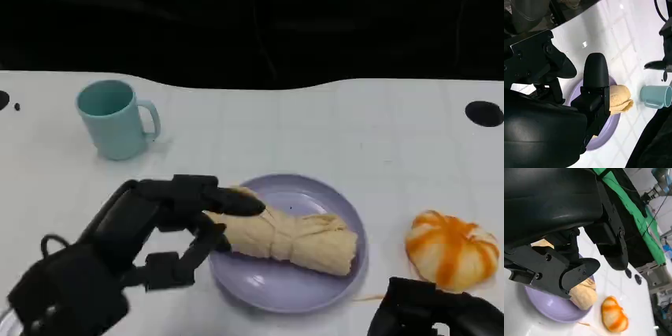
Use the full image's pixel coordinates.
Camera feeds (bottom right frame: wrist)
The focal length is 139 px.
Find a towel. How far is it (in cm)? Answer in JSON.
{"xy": [583, 294], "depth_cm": 30.3}
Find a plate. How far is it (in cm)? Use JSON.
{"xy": [555, 310], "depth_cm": 28.7}
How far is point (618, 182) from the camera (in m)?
1.014
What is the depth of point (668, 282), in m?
1.194
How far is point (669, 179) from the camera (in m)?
1.096
